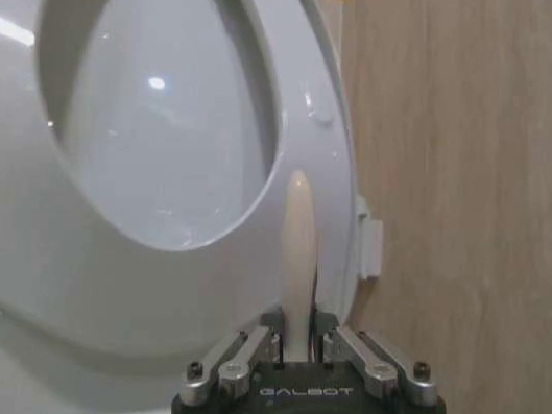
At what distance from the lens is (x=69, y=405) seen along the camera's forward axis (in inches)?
10.70

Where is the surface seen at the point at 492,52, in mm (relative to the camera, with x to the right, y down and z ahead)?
(346, -185, 534)

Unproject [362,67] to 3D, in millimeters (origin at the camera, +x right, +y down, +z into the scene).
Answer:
(204, -247, 800)

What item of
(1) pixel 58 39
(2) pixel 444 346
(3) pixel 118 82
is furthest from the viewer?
(2) pixel 444 346

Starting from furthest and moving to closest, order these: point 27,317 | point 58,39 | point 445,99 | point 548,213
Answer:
point 445,99 → point 548,213 → point 58,39 → point 27,317

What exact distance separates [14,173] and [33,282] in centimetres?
5.8

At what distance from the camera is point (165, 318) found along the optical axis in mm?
287

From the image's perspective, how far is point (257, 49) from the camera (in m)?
0.397

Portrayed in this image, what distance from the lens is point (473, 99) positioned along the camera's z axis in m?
0.549

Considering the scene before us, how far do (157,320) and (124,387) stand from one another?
0.184ft

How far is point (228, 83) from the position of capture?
0.403 meters

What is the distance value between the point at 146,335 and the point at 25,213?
0.365ft

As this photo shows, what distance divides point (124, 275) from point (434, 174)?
51.9cm

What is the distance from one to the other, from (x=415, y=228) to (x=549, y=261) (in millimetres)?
214

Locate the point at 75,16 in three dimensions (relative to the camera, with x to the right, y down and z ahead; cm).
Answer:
(-18.9, -13.5, 32.6)

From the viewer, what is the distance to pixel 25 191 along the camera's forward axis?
234mm

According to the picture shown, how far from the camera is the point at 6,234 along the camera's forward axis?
9.16 inches

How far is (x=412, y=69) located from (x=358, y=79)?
0.520 feet

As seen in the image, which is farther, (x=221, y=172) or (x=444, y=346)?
(x=444, y=346)

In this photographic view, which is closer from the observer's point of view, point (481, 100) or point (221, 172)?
point (221, 172)

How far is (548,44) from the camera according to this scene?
0.465 metres

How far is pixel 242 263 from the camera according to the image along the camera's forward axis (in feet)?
1.003

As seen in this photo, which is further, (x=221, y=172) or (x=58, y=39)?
(x=221, y=172)
